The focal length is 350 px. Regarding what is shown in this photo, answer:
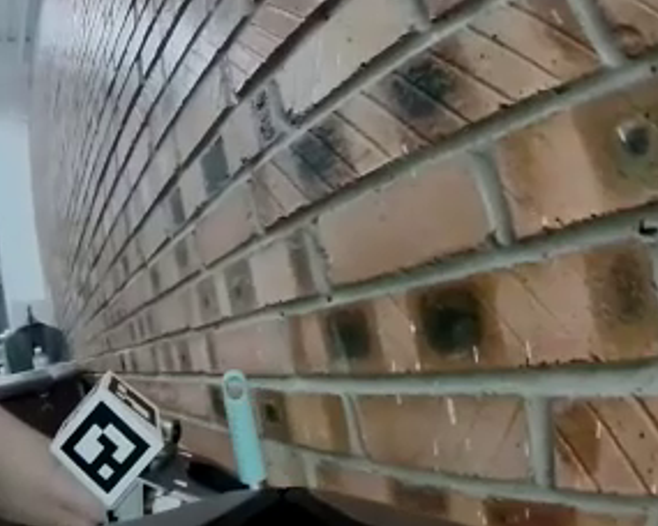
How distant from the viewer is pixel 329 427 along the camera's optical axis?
0.803 feet

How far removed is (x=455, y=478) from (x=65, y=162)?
4.620ft

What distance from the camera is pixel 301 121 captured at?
239mm

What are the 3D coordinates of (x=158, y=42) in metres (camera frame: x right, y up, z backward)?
(-0.214, 0.299, -0.400)

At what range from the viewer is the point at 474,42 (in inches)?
6.09

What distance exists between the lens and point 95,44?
2.114ft

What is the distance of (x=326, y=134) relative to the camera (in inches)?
8.85

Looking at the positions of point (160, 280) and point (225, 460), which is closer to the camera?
point (225, 460)

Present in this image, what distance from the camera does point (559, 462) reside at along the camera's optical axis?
136 mm

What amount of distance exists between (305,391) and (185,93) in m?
0.335

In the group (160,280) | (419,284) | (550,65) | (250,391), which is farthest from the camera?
(160,280)

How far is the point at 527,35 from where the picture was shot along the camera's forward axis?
13.7 centimetres

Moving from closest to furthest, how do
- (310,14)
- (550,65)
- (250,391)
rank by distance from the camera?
1. (550,65)
2. (310,14)
3. (250,391)

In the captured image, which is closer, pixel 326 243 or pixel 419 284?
pixel 419 284

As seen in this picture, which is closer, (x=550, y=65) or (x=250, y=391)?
(x=550, y=65)

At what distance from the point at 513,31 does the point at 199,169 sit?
0.298m

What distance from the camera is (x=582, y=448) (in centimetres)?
13.0

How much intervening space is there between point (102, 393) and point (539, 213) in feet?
0.936

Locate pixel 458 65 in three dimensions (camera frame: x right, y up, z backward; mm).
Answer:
(64, 97, -162)

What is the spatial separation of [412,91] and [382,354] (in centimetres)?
15.0

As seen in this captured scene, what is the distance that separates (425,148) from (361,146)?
43 mm

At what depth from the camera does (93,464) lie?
0.610 ft

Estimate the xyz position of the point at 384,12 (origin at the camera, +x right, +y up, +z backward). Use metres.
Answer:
(0.034, 0.144, -0.185)
